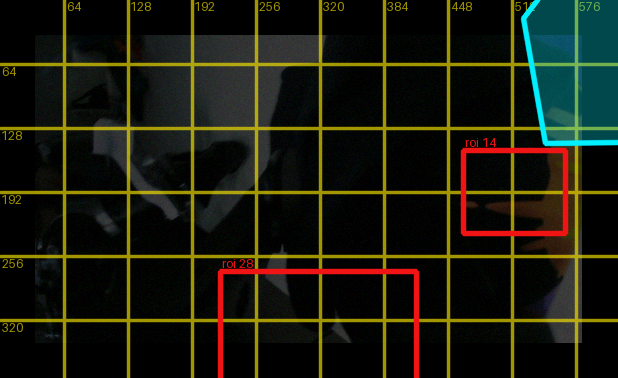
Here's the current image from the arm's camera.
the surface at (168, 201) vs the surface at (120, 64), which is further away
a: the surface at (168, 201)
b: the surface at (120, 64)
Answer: b: the surface at (120, 64)
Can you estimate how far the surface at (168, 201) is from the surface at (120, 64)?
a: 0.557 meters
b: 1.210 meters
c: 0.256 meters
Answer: a: 0.557 meters
